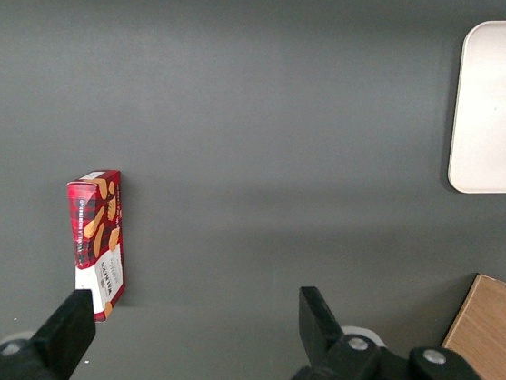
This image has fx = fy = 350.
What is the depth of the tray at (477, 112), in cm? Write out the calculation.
Actual span ≈ 25.1 cm
Endpoints: (477, 25), (477, 193)
Span in the image = 193 − 25 = 168 px
Distance = focal length × actual span / span in the image = 350 × 25.1 / 168 = 52.3 cm
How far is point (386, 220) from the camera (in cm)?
56.0
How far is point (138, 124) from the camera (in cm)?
53.0
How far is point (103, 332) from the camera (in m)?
0.61
